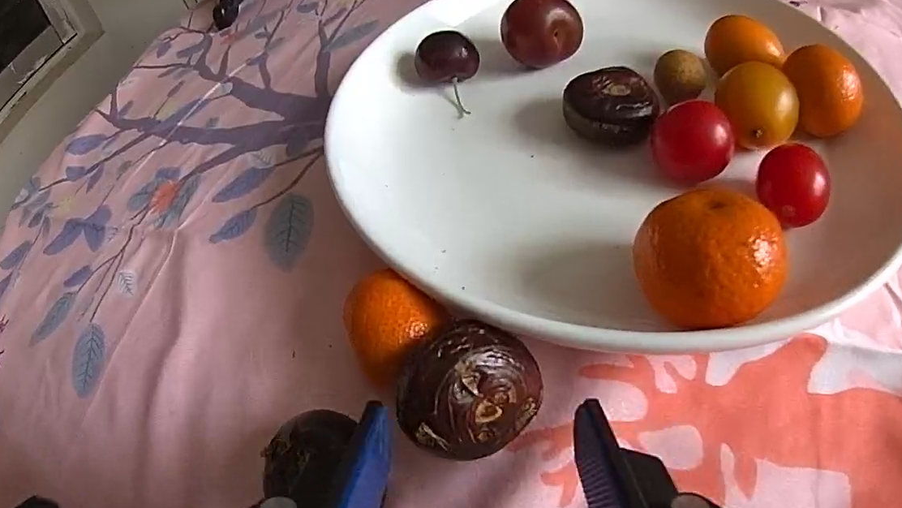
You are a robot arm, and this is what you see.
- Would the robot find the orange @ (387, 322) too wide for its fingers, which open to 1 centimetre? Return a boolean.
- True
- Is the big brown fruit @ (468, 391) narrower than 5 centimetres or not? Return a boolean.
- True
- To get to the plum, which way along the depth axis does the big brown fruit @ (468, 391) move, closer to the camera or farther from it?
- Farther.
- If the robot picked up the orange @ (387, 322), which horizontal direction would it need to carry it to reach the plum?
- Right.
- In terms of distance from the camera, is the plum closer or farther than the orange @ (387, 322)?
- Farther.
